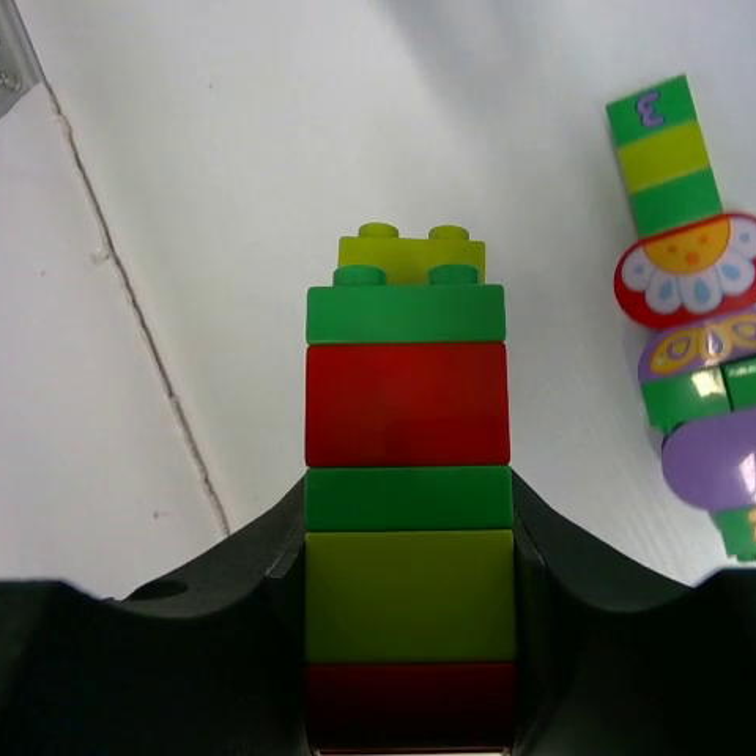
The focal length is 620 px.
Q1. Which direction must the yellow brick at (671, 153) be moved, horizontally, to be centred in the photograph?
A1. left

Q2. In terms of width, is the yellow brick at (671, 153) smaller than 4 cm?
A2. Yes

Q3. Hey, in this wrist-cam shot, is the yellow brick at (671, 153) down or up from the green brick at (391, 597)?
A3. up

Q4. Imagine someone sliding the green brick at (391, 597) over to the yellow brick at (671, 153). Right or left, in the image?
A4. right

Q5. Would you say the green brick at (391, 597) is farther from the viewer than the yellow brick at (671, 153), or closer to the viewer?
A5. closer

